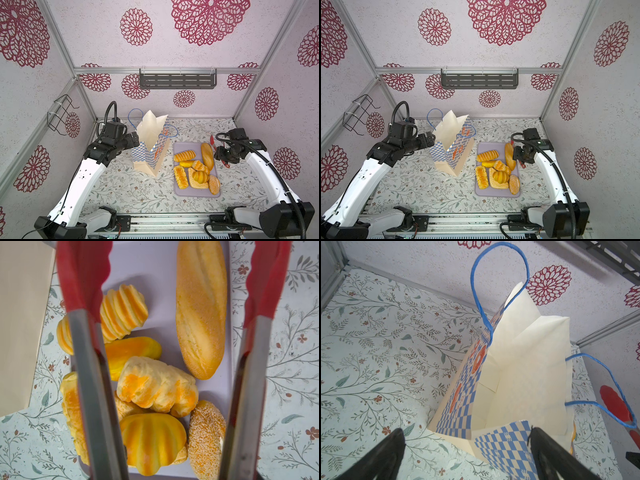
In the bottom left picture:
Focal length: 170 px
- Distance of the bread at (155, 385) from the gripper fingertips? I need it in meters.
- Estimated at 0.122 m.
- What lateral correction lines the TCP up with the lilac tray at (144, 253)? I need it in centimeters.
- That's 4.7 cm to the left.
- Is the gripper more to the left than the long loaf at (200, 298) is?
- yes
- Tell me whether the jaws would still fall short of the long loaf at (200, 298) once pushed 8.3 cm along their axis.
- yes
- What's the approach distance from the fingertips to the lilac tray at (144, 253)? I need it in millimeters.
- About 253 mm.
